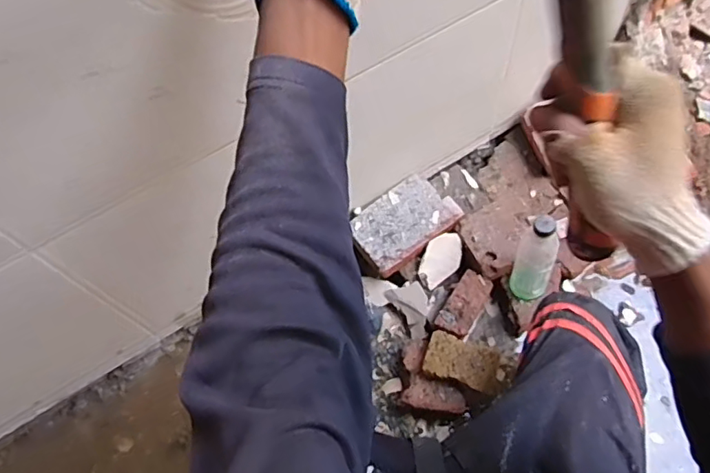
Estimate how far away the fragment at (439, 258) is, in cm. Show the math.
Edges: (439, 235), (439, 285)
Actual span ≈ 8.3 cm
Span in pixels = 285 - 235 = 50 px
Focal length ≈ 550 px
Depth = focal length * actual span / span in pixels = 550 * 8.3 / 50 = 91.3 cm
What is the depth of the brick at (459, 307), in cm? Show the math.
Edges: (481, 275), (446, 331)
Actual span ≈ 10.5 cm
Span in pixels = sqrt((481 - 446)^2 + (331 - 275)^2) = 66 px
Depth = focal length * actual span / span in pixels = 550 * 10.5 / 66 = 87.5 cm
